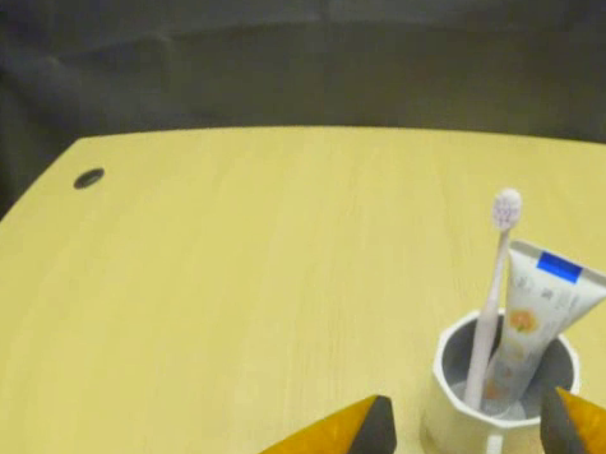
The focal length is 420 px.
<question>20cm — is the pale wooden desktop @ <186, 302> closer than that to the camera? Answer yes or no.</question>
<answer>no</answer>
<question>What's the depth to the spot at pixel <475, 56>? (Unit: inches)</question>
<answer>About 21.9in from the camera.</answer>
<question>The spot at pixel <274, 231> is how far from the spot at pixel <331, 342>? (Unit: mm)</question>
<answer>My estimate is 187mm.</answer>
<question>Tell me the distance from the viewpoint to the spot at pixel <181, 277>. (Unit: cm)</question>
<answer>That's 45.8cm.</answer>
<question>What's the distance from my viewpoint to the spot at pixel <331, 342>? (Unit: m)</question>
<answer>I'd estimate 0.365m.</answer>
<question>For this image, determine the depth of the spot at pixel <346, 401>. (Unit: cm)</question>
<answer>It's about 31.6cm away.</answer>
